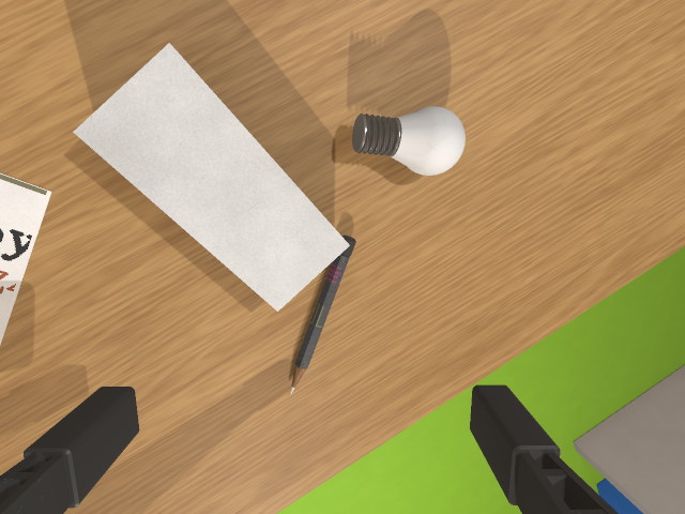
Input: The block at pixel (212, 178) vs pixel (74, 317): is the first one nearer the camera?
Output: yes
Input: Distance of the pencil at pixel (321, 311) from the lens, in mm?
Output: roughly 193mm
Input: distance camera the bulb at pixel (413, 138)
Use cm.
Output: roughly 15.9cm
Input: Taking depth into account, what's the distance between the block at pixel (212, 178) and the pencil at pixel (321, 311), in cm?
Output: roughly 8.8cm
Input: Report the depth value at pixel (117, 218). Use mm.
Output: roughly 160mm
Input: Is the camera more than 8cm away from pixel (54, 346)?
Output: yes
